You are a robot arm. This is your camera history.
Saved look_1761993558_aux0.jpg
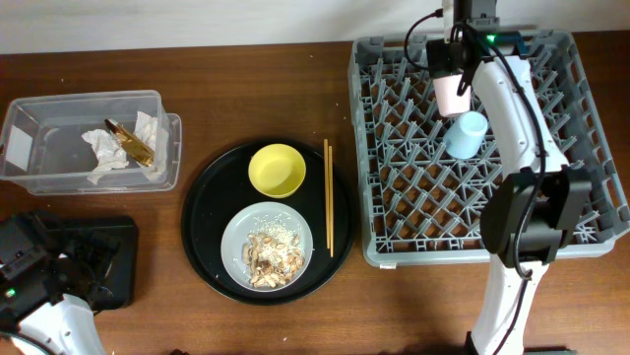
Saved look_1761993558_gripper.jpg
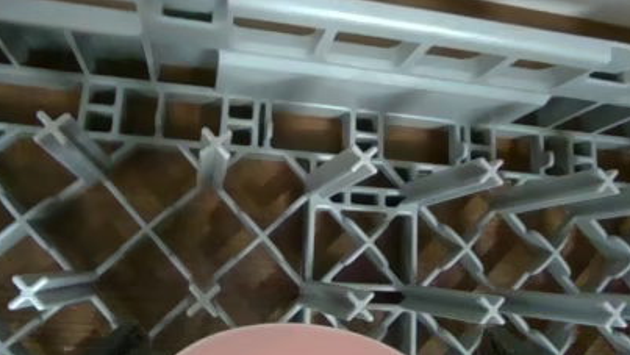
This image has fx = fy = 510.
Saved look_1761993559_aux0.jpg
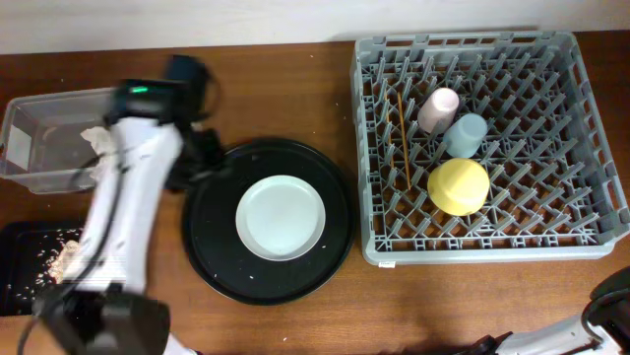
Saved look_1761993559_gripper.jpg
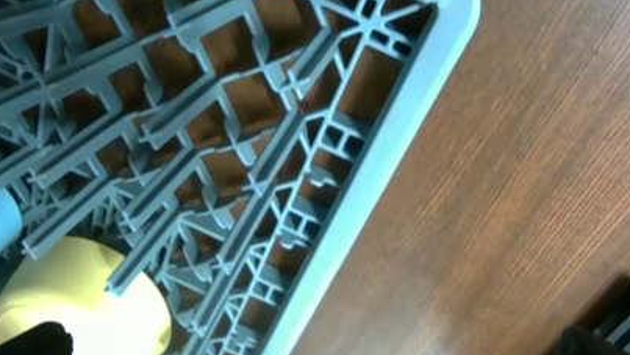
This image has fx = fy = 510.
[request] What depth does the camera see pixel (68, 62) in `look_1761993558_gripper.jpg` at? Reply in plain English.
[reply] The distance between the camera and pixel (68, 62) in `look_1761993558_gripper.jpg` comes out to 0.245 meters.
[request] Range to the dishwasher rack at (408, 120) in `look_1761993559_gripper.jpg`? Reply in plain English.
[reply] The range from the camera to the dishwasher rack at (408, 120) in `look_1761993559_gripper.jpg` is 0.275 meters.
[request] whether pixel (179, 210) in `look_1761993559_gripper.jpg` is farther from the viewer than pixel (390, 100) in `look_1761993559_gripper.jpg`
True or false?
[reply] true
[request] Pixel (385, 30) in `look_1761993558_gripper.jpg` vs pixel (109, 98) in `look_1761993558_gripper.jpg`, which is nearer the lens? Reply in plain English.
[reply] Pixel (385, 30) in `look_1761993558_gripper.jpg` and pixel (109, 98) in `look_1761993558_gripper.jpg` differ in depth, and the closer of them is pixel (385, 30) in `look_1761993558_gripper.jpg`.
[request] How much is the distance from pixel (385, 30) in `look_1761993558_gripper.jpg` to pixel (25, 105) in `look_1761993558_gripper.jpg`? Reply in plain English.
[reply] A string stretched from pixel (385, 30) in `look_1761993558_gripper.jpg` to pixel (25, 105) in `look_1761993558_gripper.jpg` would measure 0.174 meters.
